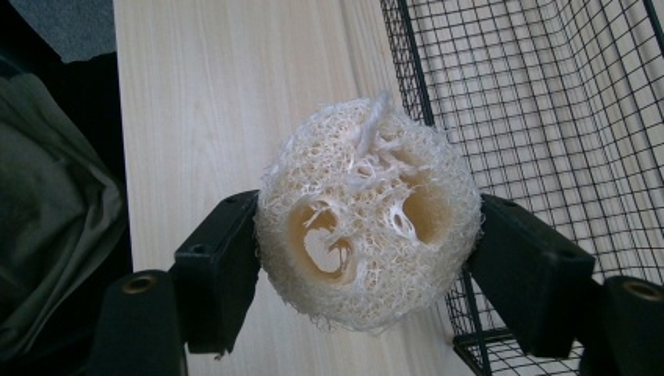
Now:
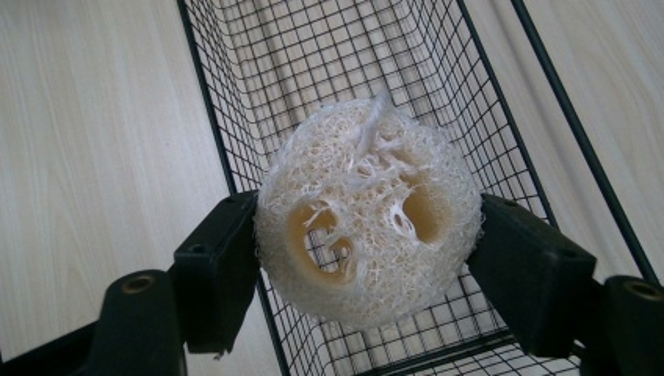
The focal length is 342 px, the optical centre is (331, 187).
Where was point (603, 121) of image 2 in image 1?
out of view
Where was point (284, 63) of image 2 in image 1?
[433, 41]
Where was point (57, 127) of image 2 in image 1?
[208, 67]
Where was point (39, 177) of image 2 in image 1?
[186, 111]
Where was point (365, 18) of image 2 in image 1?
[513, 12]
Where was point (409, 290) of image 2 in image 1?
moved
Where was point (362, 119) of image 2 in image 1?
moved
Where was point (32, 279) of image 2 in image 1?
[169, 203]
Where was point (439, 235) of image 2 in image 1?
moved
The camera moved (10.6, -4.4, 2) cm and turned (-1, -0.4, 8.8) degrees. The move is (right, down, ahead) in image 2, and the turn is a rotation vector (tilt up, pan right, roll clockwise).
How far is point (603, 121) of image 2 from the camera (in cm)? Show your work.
In image 1: out of view, so can't triangulate
Estimated depth ≈ 23.6 cm
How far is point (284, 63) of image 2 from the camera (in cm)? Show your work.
In image 1: (433, 41)
Lens distortion: small
Corrected for the turn = (433, 41) rotated by (1, 0.4, -8.8) degrees = (412, 19)
Parallax in x = 412 − 284 = 128 px
Pixels from centre = 412 − 331 = 81 px
Depth = (focal length × move right − pixels from centre × move ahead) / parallax = (342 × 10.6 − 81 × 2) / 128 = (3625.2 − 162) / 128 = 3463.2 / 128 = 27.1 cm
